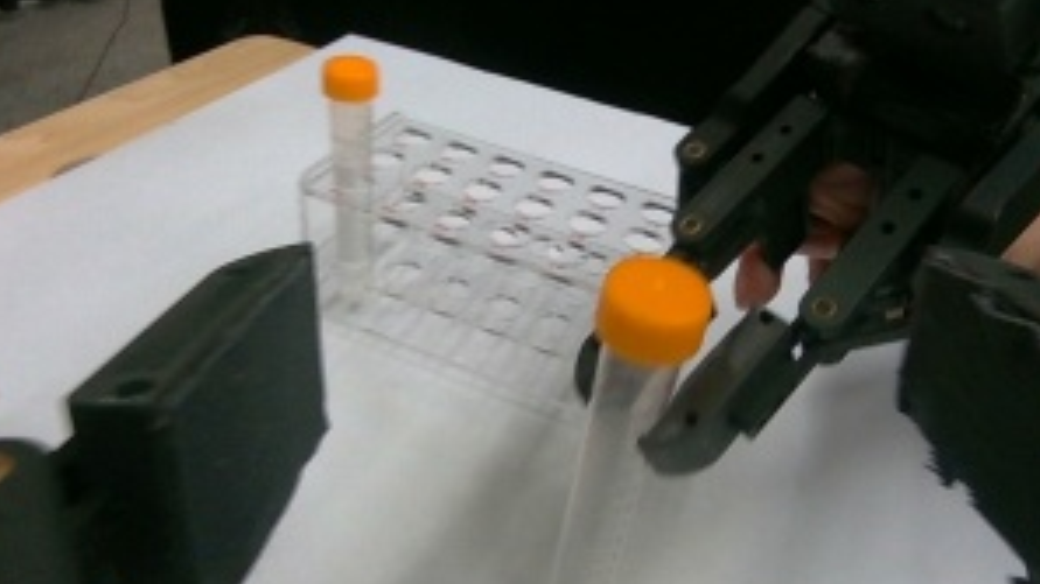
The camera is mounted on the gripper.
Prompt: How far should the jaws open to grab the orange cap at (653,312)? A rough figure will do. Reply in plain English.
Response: About 2 cm across.

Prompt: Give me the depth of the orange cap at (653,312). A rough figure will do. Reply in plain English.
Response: It's about 14 cm away.

